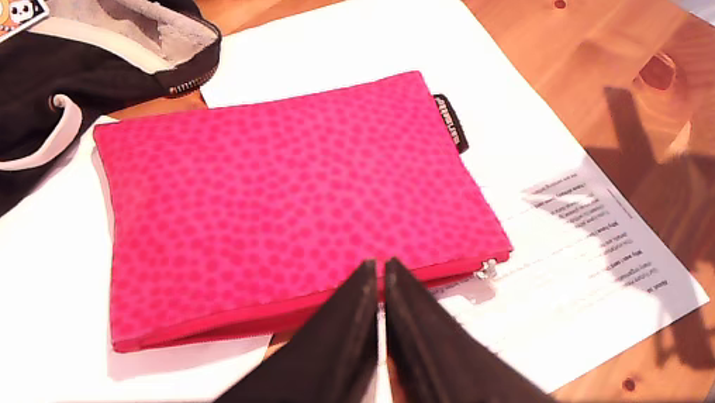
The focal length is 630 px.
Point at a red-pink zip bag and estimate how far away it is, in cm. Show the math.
Pixel: (251, 206)
Edge pixels: (115, 240), (471, 180)
Apparent span = √((471 - 115)² + (240 - 180)²) = 361 px
Physical span ≈ 19.2 cm
Depth = focal length × physical span / apparent span = 630 × 19.2 / 361 = 33.5 cm
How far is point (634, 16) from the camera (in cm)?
50.9
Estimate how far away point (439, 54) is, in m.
0.460
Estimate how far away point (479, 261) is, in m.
0.333
